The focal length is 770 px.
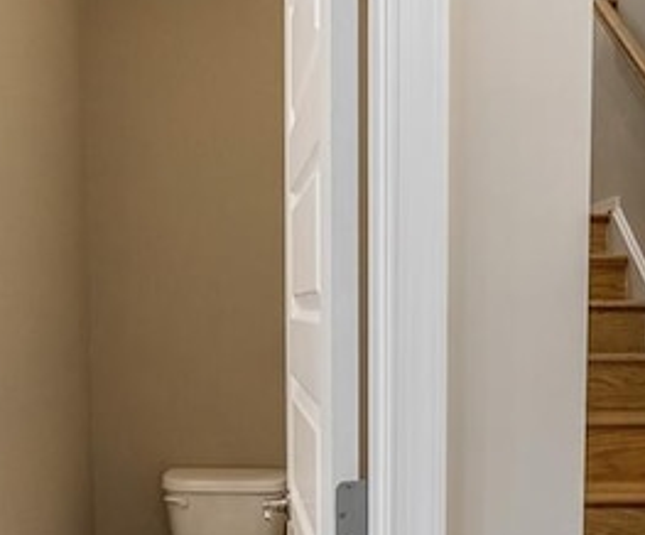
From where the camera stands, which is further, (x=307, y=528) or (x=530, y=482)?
(x=307, y=528)

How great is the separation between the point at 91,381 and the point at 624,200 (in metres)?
2.17

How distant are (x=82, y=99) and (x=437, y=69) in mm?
2011

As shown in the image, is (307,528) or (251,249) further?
(251,249)

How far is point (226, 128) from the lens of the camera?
2689 mm

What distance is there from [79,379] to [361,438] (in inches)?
70.6

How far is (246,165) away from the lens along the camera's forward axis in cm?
268

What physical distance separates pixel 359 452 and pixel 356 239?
0.27 metres

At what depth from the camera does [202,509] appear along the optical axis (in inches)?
95.9

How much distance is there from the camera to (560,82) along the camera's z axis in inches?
36.9

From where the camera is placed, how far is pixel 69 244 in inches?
98.2

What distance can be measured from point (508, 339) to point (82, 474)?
6.55 feet

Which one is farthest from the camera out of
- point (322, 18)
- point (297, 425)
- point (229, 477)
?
point (229, 477)

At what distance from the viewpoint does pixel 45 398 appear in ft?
7.32

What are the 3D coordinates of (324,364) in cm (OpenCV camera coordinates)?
(0, 13, 102)

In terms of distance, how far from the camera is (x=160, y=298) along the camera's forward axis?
106 inches

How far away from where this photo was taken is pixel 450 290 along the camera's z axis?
918 mm

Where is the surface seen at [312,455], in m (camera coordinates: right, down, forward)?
(-0.01, 0.29, 1.17)

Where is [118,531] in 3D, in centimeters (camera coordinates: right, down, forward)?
(-71, 93, 263)

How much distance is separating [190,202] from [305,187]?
4.84 feet

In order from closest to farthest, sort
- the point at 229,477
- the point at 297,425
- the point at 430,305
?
the point at 430,305 → the point at 297,425 → the point at 229,477

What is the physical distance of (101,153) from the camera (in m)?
2.69
